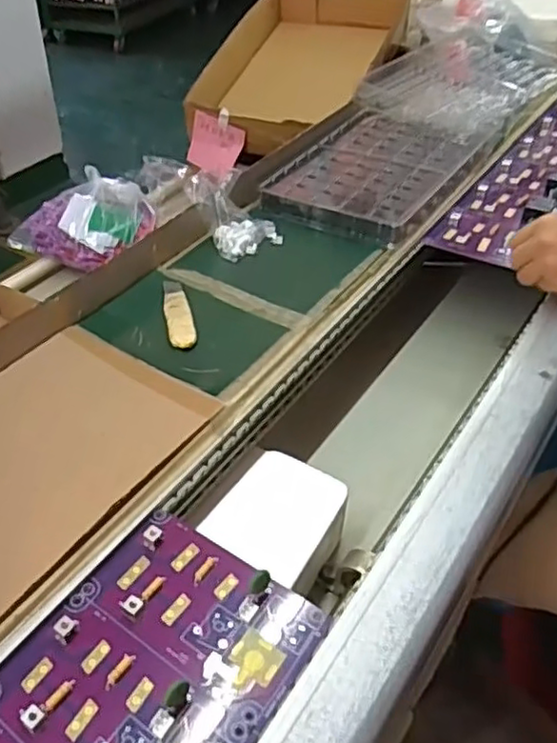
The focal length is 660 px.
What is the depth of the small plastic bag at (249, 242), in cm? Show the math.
Edge pixels: (215, 249), (275, 225)
True span across the view ≈ 7.0 cm
Span in the image = √((275 − 215)² + (249 − 225)²) = 65 px
Distance = focal length × true span / span in the image = 660 × 7.0 / 65 = 71.1 cm
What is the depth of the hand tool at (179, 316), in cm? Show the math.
Edge pixels: (172, 282), (185, 350)
True span across the view ≈ 6.7 cm
Span in the image = √((185 − 172)² + (350 − 282)²) = 69 px
Distance = focal length × true span / span in the image = 660 × 6.7 / 69 = 64.1 cm
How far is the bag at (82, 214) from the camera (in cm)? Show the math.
Edge pixels: (41, 257), (137, 183)
True span across the view ≈ 17.0 cm
Span in the image = √((137 − 41)² + (257 − 183)²) = 121 px
Distance = focal length × true span / span in the image = 660 × 17.0 / 121 = 92.7 cm
